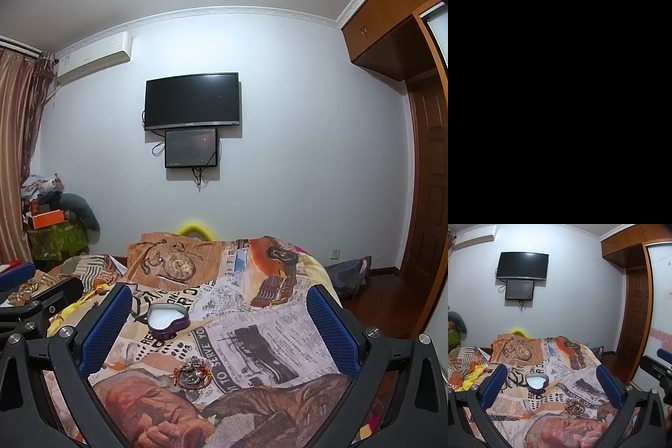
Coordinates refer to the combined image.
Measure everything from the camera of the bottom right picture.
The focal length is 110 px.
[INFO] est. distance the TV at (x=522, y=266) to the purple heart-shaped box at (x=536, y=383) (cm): 148
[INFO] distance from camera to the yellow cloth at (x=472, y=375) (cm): 41
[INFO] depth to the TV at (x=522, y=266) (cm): 118
